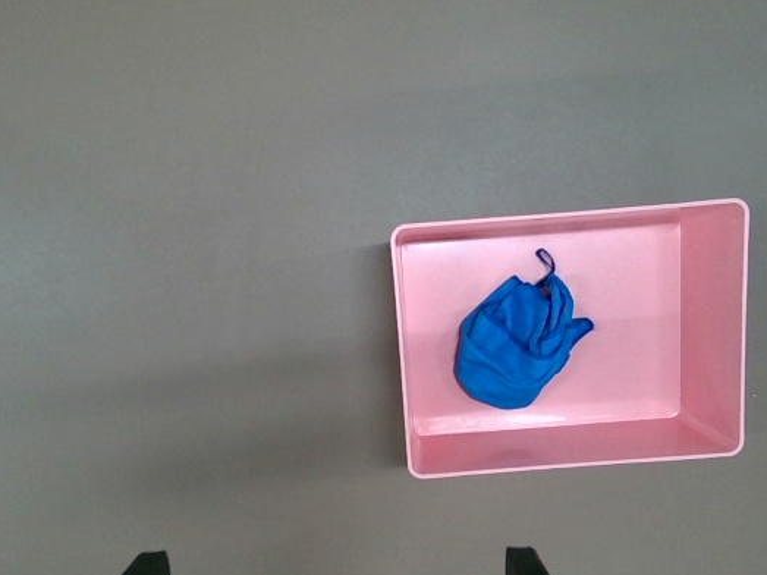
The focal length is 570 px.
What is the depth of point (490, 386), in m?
0.617
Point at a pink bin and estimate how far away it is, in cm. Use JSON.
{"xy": [647, 387], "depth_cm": 63.2}
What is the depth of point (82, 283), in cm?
62.8
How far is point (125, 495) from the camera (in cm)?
66.6
